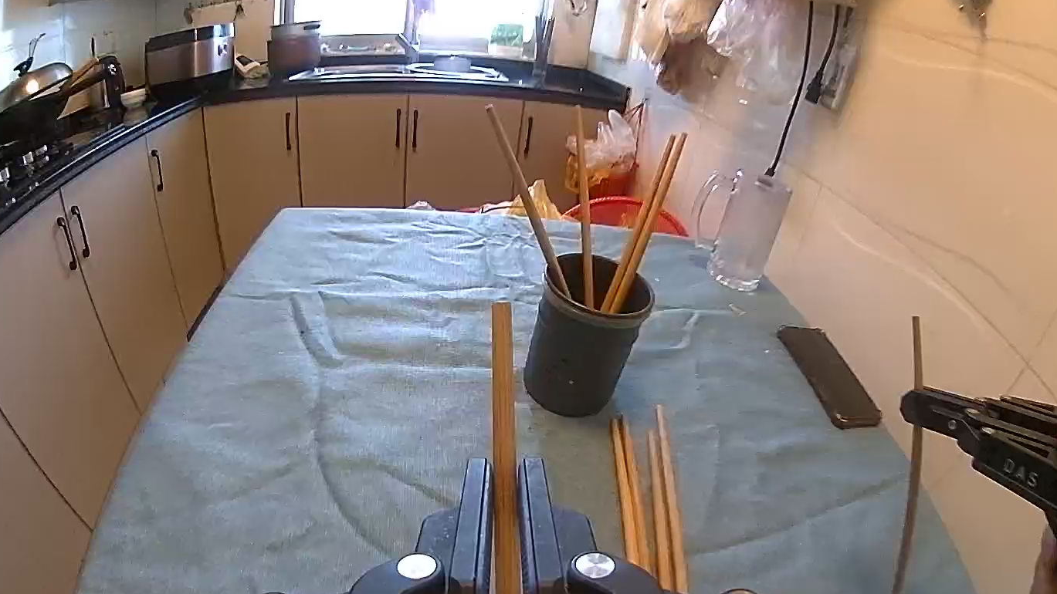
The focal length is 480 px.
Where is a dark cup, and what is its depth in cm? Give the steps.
Pixel: (580, 349)
Endpoints: (536, 322), (628, 355)
Span in the image = √((628 − 536)² + (355 − 322)²) = 98 px
Physical span ≈ 7.1 cm
Distance from the camera = focal length × physical span / span in the image = 480 × 7.1 / 98 = 34.8 cm
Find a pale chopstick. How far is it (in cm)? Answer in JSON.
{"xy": [541, 237], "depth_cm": 31.0}
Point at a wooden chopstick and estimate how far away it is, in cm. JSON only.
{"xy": [507, 568], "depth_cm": 11.7}
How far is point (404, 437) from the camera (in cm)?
33.0
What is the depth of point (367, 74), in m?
1.37
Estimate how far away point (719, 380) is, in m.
0.43
